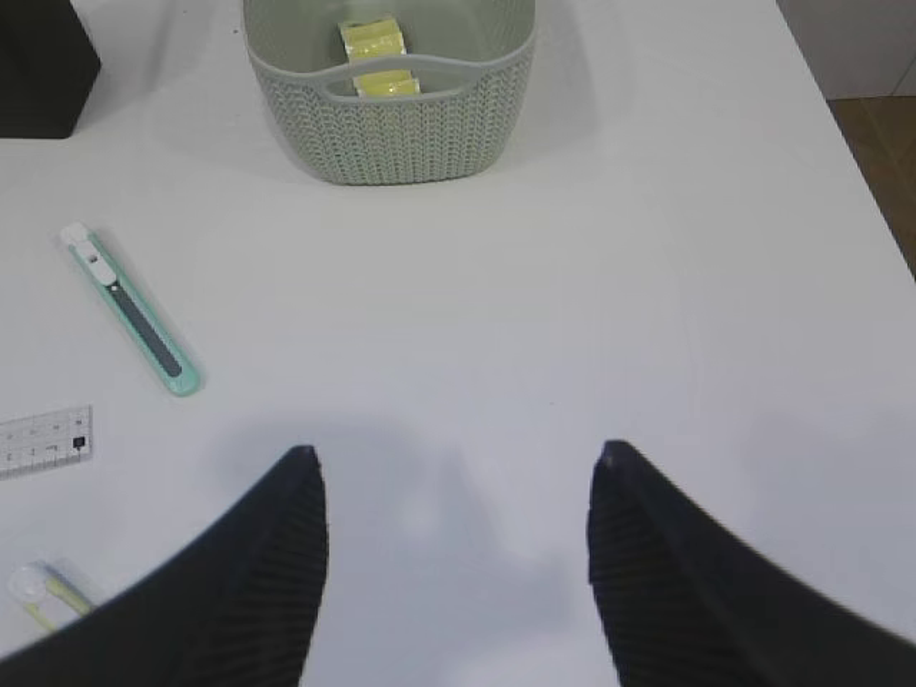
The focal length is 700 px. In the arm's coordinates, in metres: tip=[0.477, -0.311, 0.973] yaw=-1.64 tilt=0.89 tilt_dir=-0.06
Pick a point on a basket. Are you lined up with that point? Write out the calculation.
Basket: at (468, 46)
Spot straight below the gripper: (452, 586)
Offset right in the picture ≈ 0.014 m
Offset up in the picture ≈ 0.356 m
Picture right, in the arm's axes = (cos(yaw), sin(yaw)) = (cos(-1.64), sin(-1.64)) = (-0.069, -0.998)
Picture up, in the arm's axes = (-sin(yaw), cos(yaw)) = (0.998, -0.069)
Move = offset right * picture right + offset up * picture up = 0.014 * (-0.069, -0.998) + 0.356 * (0.998, -0.069) = (0.354, -0.039) m
Target = tip + move = (0.477, -0.311) + (0.354, -0.039) = (0.831, -0.350) m
Distance to move = sqrt(0.354^2 + (-0.039)^2) = 0.356 m
Lined up (within 0.02 m)? 0.356 >= 0.02, so no
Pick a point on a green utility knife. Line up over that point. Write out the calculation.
Green utility knife: at (106, 275)
Spot straight below the gripper: (452, 586)
Offset right in the picture ≈ -0.180 m
Offset up in the picture ≈ 0.156 m
Picture right, in the arm's axes = (cos(yaw), sin(yaw)) = (cos(-1.64), sin(-1.64)) = (-0.069, -0.998)
Picture up, in the arm's axes = (-sin(yaw), cos(yaw)) = (0.998, -0.069)
Move = offset right * picture right + offset up * picture up = -0.180 * (-0.069, -0.998) + 0.156 * (0.998, -0.069) = (0.168, 0.169) m
Target = tip + move = (0.477, -0.311) + (0.168, 0.169) = (0.645, -0.142) m
Distance to move = sqrt(0.168^2 + 0.169^2) = 0.238 m
Lined up already (within 0.02 m)? 0.238 >= 0.02, so no
